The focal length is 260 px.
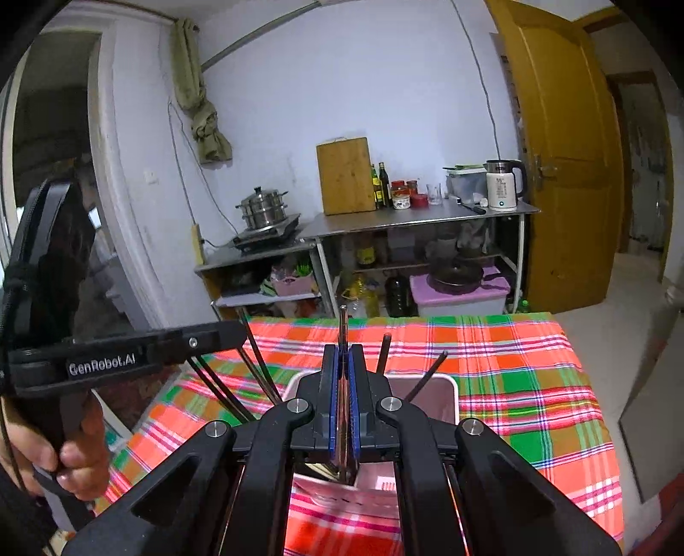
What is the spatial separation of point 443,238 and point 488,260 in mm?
315

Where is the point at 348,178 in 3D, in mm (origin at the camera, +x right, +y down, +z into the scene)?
(50, -639, 1451)

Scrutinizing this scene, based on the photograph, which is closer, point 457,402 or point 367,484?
point 457,402

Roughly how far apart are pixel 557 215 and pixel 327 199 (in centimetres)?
137.8

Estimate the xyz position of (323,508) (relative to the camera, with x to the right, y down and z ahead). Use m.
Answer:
(-0.019, 0.252, 0.221)

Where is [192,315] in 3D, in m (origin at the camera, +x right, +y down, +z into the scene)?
(-0.857, 0.163, 1.350)

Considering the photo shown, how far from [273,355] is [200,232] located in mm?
1224

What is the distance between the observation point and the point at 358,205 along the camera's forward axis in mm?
1497

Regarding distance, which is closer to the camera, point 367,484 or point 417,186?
point 367,484

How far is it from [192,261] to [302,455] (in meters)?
1.532

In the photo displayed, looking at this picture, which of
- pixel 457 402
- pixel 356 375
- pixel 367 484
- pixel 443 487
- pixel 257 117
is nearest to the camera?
pixel 443 487

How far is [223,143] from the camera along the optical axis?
1.439 metres

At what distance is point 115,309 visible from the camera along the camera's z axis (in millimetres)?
2199

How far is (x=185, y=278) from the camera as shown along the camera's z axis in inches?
51.14

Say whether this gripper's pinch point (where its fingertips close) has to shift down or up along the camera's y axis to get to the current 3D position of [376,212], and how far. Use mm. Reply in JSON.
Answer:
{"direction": "up", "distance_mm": 445}

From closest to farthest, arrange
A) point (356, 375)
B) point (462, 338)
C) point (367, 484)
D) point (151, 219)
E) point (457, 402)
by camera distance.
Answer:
point (356, 375) → point (457, 402) → point (367, 484) → point (462, 338) → point (151, 219)

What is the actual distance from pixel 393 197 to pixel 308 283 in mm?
686

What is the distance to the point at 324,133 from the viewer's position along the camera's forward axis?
1.400 m

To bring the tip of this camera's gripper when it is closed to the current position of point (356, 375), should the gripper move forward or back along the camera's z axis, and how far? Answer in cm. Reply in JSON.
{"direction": "back", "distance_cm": 3.1}

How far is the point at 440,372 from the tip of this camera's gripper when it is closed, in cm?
30.6

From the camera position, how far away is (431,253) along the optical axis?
147.9 cm

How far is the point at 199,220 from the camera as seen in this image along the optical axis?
4.539 ft

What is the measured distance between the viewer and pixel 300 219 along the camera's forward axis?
5.396 feet

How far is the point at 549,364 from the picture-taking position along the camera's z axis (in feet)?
0.992

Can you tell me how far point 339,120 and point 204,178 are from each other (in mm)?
917

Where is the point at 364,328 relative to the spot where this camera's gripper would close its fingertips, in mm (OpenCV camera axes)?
(49, 48, 402)

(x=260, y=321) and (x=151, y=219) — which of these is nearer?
(x=260, y=321)
